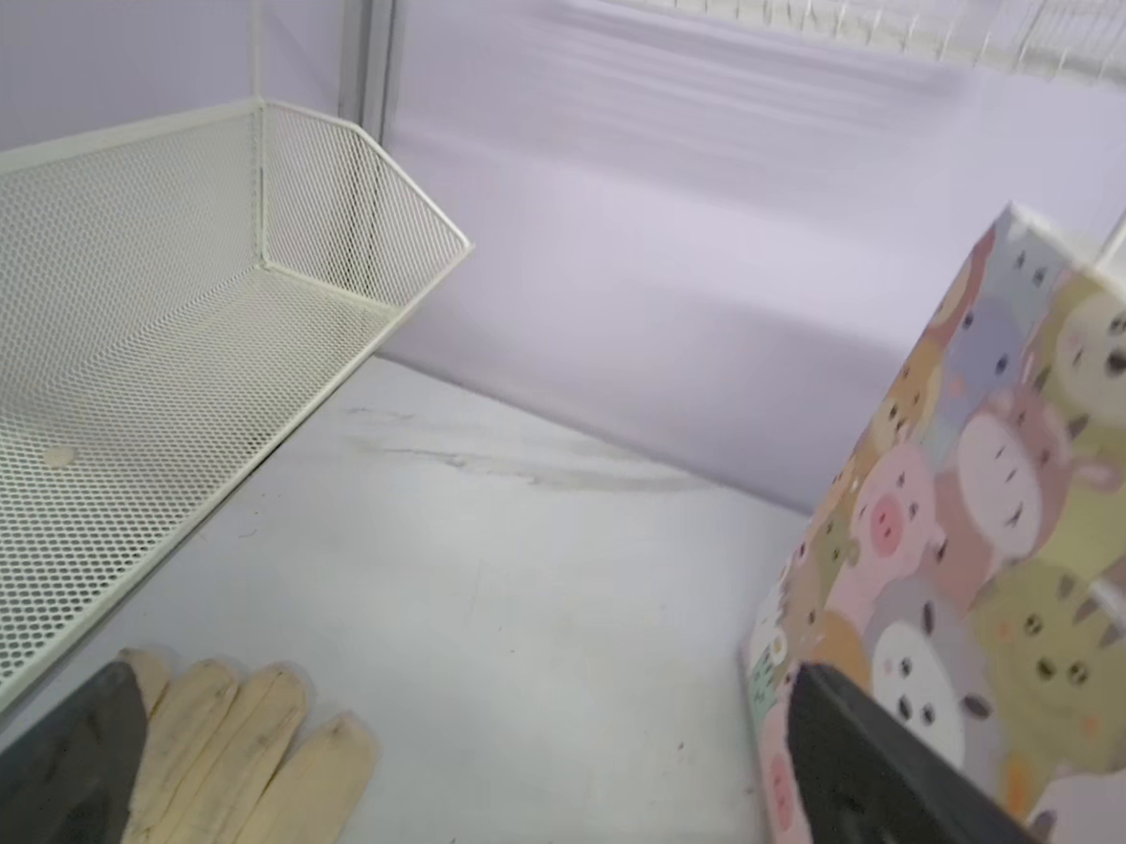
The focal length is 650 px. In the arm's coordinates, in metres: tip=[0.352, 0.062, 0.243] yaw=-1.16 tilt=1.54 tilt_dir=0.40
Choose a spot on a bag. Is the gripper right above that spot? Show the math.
Bag: at (1099, 565)
Where the gripper would land: below the picture
Error right in the picture ~ 0.180 m
Error up in the picture ~ 0.068 m
Picture right, in the arm's axes = (cos(yaw), sin(yaw)) = (cos(-1.16), sin(-1.16)) = (0.399, -0.917)
Picture up, in the arm's axes = (-sin(yaw), cos(yaw)) = (0.917, 0.399)
Move = error right * picture right + error up * picture up = 0.180 * (0.399, -0.917) + 0.068 * (0.917, 0.399) = (0.134, -0.138) m
New position = tip + move = (0.352, 0.062) + (0.134, -0.138) = (0.486, -0.076) m
Distance to move = sqrt(0.134**2 + (-0.138)**2) = 0.192 m
Lined up (within 0.02 m)? 0.192 >= 0.02, so no
